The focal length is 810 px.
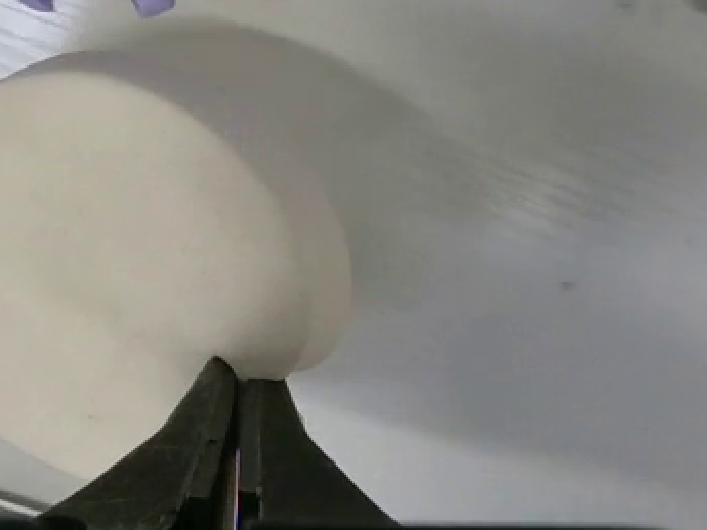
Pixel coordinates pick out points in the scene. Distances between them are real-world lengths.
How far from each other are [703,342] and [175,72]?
0.135 m

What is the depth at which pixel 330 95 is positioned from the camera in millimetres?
161

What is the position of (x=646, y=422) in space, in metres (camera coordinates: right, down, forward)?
(0.072, 0.039, 0.206)

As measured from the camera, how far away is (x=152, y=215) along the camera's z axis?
4.95 inches

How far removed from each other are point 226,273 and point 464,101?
0.062 metres

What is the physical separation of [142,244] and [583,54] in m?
0.088

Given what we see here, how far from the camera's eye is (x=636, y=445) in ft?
0.690

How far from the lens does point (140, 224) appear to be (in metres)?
0.127

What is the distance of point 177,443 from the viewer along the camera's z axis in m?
0.098

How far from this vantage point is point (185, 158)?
12.0 cm

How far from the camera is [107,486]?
3.31 inches

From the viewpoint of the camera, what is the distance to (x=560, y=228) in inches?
6.91

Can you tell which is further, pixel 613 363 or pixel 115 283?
pixel 613 363

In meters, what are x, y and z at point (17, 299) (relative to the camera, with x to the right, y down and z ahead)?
(-0.060, 0.006, 0.139)

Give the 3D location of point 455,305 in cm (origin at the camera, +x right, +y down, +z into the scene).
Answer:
(2.3, 1.0, 18.9)

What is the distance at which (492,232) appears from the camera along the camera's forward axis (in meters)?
0.177

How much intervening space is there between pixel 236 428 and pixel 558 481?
13.6 cm

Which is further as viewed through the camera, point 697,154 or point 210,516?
point 697,154

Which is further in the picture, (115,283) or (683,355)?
(683,355)

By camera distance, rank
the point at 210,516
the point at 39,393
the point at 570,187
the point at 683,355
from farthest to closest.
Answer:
the point at 683,355
the point at 570,187
the point at 39,393
the point at 210,516

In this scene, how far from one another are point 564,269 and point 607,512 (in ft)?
0.275

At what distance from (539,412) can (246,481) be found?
13.3cm

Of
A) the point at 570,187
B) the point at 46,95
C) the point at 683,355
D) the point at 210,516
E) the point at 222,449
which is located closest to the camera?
the point at 210,516
